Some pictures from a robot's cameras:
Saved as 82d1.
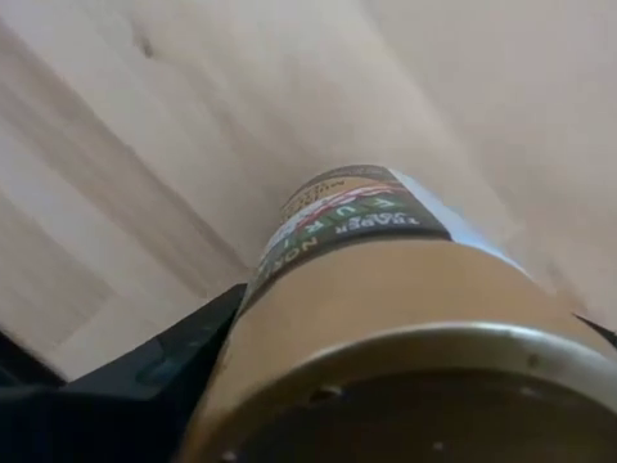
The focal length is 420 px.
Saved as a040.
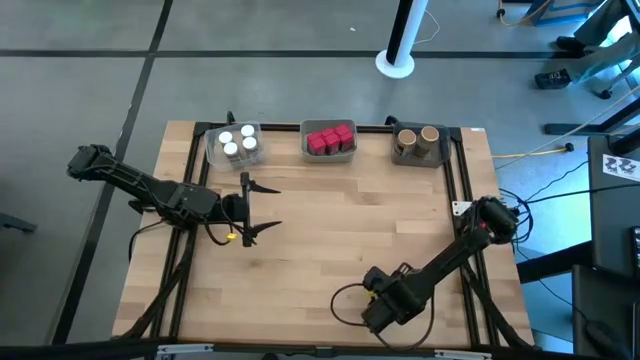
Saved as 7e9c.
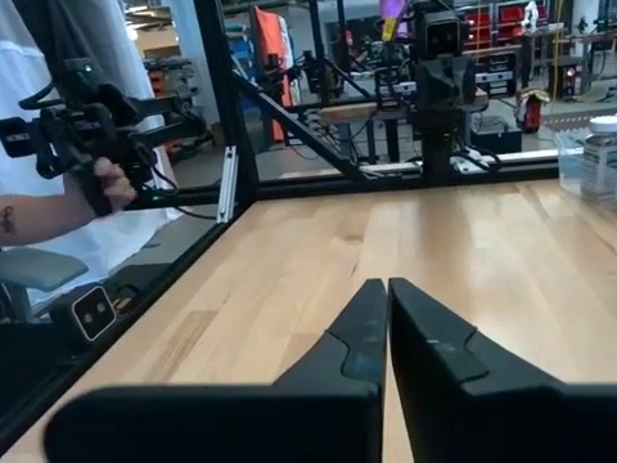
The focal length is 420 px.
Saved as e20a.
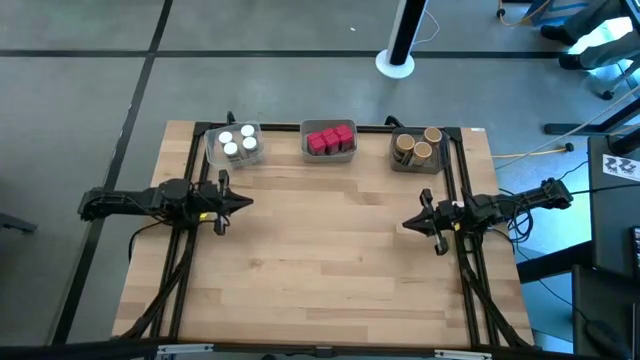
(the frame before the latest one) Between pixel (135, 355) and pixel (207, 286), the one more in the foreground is pixel (135, 355).
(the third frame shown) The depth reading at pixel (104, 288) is 43 centimeters.
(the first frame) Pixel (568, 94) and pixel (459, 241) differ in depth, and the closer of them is pixel (459, 241).
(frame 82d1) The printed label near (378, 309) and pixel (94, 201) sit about 15 centimeters from each other.
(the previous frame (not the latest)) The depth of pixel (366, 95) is 211 centimeters.
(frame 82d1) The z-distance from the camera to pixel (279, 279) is 7 centimeters.
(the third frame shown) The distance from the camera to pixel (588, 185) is 57 centimeters.
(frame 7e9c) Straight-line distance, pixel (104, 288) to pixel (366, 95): 191 centimeters.
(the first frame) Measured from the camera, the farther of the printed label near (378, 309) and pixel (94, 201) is pixel (94, 201).
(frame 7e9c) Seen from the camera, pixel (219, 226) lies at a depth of 70 centimeters.
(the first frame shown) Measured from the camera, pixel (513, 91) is 15 centimeters away.
